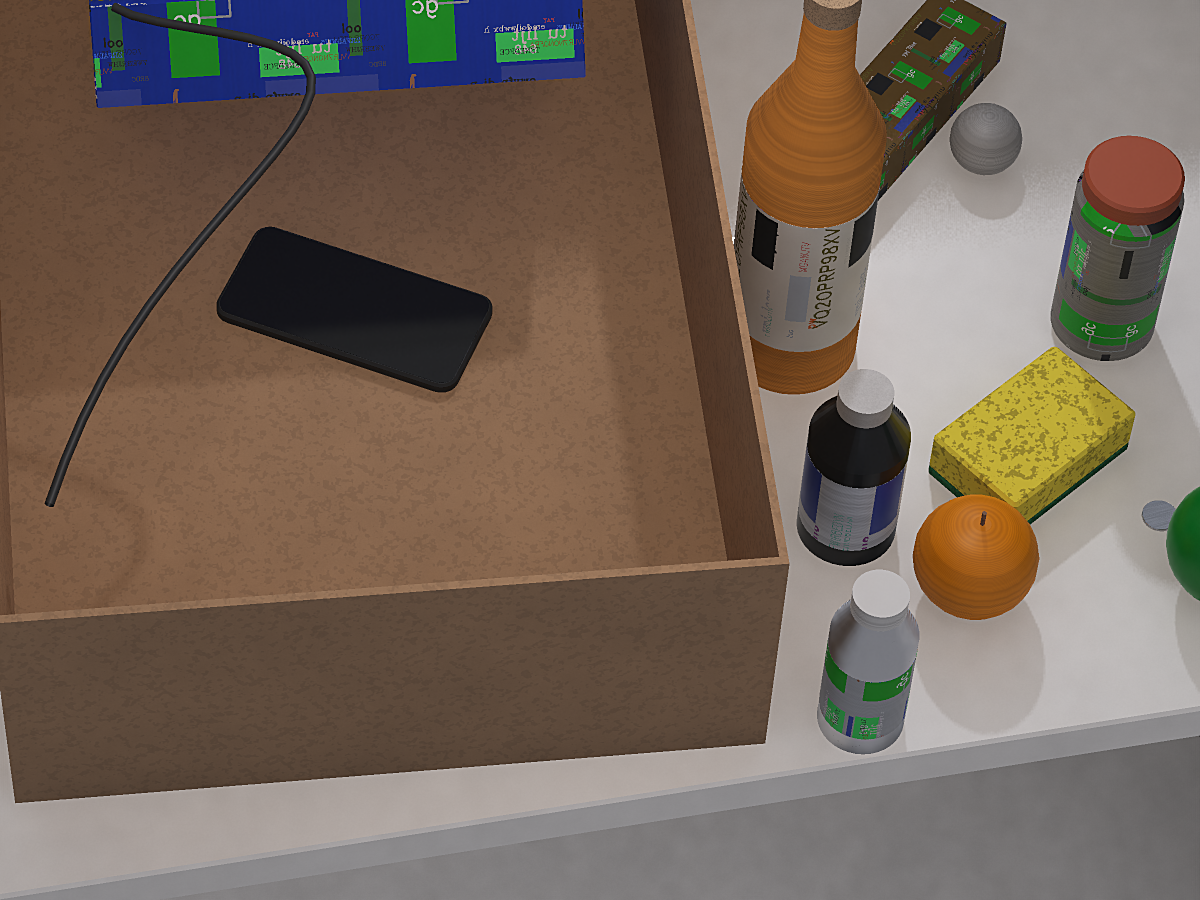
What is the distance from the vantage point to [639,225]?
249.6cm

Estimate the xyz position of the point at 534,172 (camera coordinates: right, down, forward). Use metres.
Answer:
(-0.039, -0.163, 2.516)

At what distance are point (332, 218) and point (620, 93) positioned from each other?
7.75 inches

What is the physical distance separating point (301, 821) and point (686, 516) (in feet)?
0.94

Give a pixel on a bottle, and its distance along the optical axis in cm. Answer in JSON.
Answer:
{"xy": [869, 665], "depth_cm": 222.2}

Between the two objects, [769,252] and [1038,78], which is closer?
[769,252]

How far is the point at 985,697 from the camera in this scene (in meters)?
2.31

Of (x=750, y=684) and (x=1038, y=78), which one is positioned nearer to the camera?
(x=750, y=684)

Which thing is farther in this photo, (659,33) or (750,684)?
(659,33)

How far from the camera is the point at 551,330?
2.45 m

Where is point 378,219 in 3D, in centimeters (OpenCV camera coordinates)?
(-12.9, -13.4, 249.0)

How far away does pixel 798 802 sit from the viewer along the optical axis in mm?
3081

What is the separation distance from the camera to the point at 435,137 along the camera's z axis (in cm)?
252.9

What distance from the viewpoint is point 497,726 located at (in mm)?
2246

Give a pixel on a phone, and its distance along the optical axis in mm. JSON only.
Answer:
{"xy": [355, 309], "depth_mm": 2440}

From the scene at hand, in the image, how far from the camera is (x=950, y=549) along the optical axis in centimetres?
230.2

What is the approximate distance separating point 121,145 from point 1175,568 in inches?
26.38

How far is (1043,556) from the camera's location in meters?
2.37
